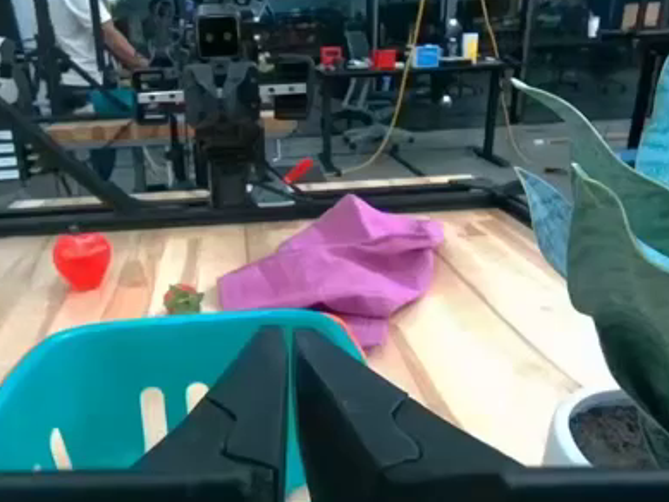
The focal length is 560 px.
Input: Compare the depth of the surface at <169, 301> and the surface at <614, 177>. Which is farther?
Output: Farther: the surface at <169, 301>
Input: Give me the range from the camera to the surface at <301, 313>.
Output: About 31.7 centimeters.
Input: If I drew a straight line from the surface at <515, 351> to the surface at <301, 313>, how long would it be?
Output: Approximately 22.0 centimeters.
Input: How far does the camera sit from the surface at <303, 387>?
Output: I'd estimate 8.8 centimeters.
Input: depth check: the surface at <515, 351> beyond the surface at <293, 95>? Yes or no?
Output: no
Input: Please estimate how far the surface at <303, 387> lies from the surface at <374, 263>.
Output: I get 47.3 centimeters.
